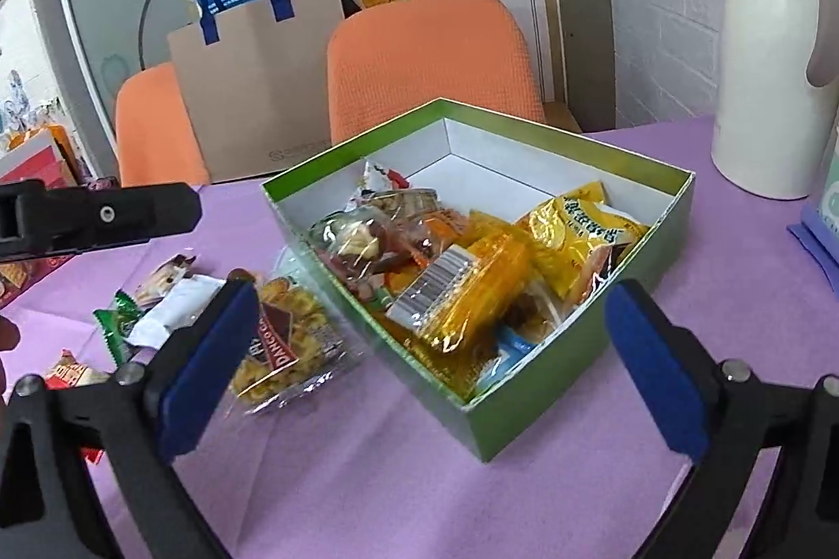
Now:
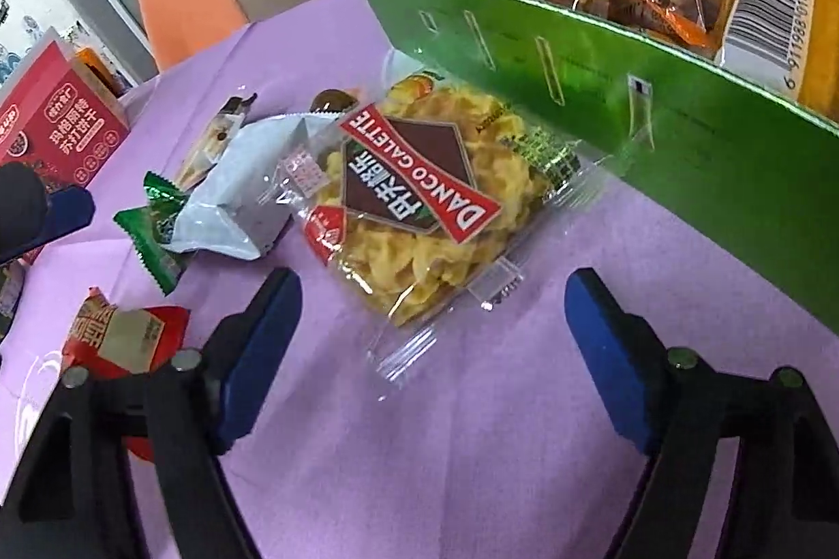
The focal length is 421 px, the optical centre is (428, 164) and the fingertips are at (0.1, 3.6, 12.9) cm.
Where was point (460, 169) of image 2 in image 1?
[285, 337]
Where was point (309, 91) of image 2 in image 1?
[228, 264]
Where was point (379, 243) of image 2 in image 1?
[241, 364]
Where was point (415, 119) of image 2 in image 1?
[274, 305]
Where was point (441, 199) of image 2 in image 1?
[273, 349]
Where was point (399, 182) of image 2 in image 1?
[256, 336]
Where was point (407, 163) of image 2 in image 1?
[263, 328]
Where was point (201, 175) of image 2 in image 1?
[152, 301]
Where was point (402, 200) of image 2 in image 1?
[256, 346]
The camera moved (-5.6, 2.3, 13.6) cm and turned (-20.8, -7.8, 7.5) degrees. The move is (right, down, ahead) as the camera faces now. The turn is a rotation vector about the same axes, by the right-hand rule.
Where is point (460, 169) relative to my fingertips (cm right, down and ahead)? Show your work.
In image 1: (285, 337)
Lens distortion: too large to triangulate
Depth ≈ 13.7 cm
Right of the camera = (x - centre x) * depth / focal length = (460 - 428) * 13.7 / 421 = 1.0 cm
Down from the camera = (y - centre y) * depth / focal length = (169 - 164) * 13.7 / 421 = 0.2 cm
Offset = (right, down, depth) - fingertips = (1.0, 0.2, 13.7) - (0.1, 3.6, 12.9) = (0.9, -3.4, 0.8) cm
Between the fingers? no
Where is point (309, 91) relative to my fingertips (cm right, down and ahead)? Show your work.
In image 1: (228, 264)
Lens distortion: too large to triangulate
Depth ≈ 26.8 cm
Right of the camera ≈ -7.9 cm
Down from the camera ≈ -4.8 cm
Offset = (right, down, depth) - fingertips = (-7.9, -4.8, 26.8) - (0.1, 3.6, 12.9) = (-8.0, -8.4, 13.9) cm
Between the fingers? no
